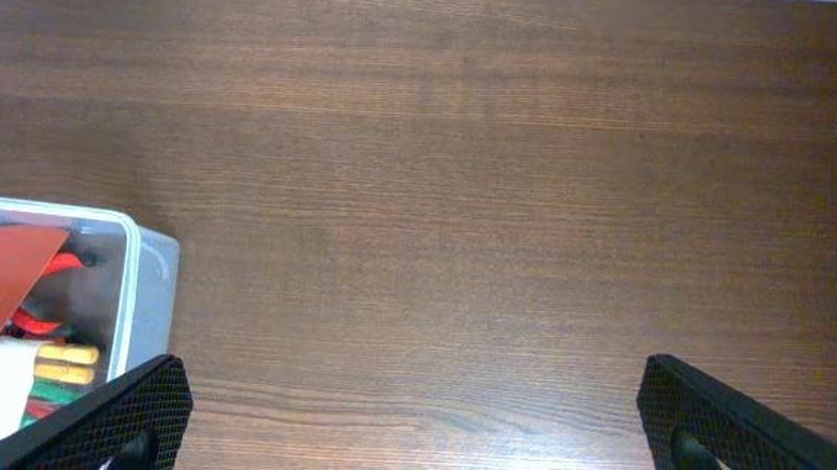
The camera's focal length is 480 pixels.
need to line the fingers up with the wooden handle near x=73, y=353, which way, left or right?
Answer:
I'm going with left.
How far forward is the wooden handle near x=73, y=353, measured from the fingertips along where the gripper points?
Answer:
0.210 metres in the pointing direction.
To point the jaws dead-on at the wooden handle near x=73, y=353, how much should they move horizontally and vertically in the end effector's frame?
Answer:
Move 0.262 metres to the left and 0.185 metres down.
